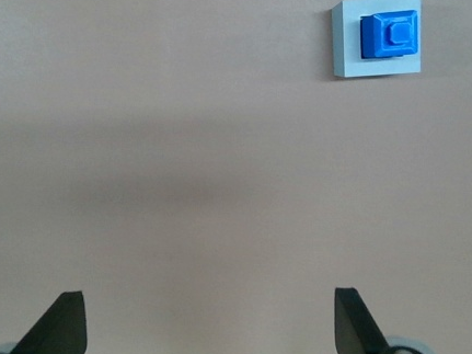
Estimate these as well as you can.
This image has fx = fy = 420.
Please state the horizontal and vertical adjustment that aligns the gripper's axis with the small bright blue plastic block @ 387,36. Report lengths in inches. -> Shift 6.7 inches right and 5.1 inches up.
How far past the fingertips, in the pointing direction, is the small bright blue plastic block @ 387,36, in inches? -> Roughly 13.1 inches ahead of the tips.
